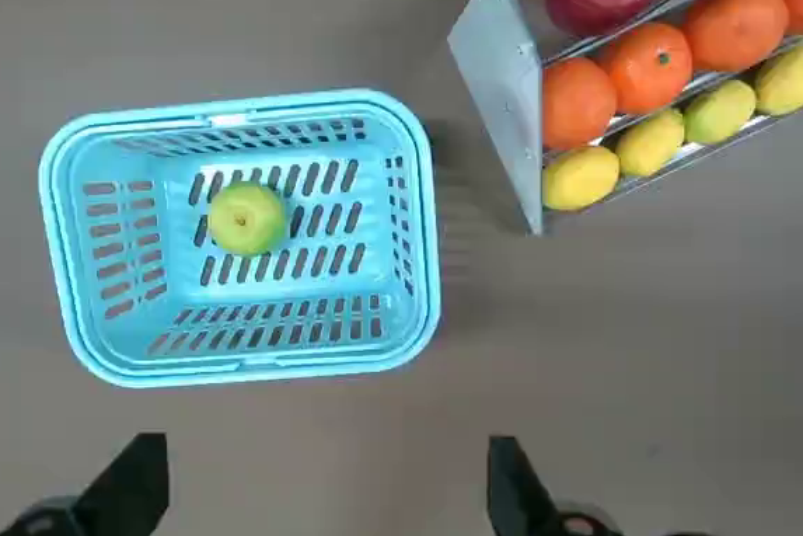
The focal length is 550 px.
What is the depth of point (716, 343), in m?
0.641
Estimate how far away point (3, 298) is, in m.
0.645
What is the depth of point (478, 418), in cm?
66.1
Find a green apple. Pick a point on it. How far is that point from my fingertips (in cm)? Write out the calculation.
Where the fingertips would meet: pixel (331, 444), depth ≈ 15.6 cm
Green apple: pixel (248, 219), depth ≈ 55.4 cm
Forward = object depth − fingertip depth = 55.4 − 15.6 = 39.8 cm
Right of the fingertips ≈ -10.5 cm
Down from the fingertips ≈ -9.9 cm
Total distance = √(forward² + right² + down²) = √(39.8² + (-10.5)² + (-9.9)²) = 42.3 cm
